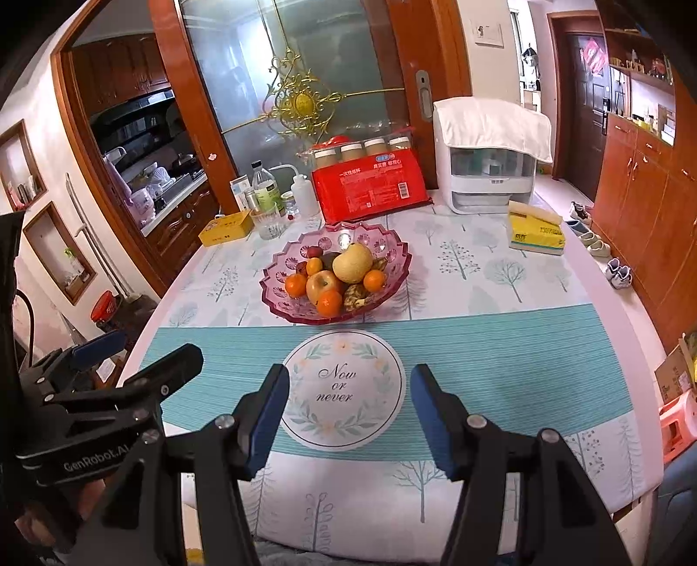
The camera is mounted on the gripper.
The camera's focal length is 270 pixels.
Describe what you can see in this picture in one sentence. Black gripper jaws are in front of a dining table with a patterned cloth, holding a pink bowl of fruit, a red package, bottles and other household items, with a kitchen behind a sliding door and a hallway beyond.
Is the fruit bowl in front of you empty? No, it has fruit in it.
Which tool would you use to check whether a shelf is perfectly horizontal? A spirit level.
How much distance separates the camera from the yellow tissue pack at x=536, y=233? Approximately 45.5 cm.
Estimate depth: the spot at pixel x=360, y=375. Approximately 38.7 cm.
What distance separates the spot at pixel x=300, y=220 from the camera? Approximately 76.8 cm.
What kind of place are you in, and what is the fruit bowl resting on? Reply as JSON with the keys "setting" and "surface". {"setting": "home dining area", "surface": "table covered with a patterned tablecloth"}
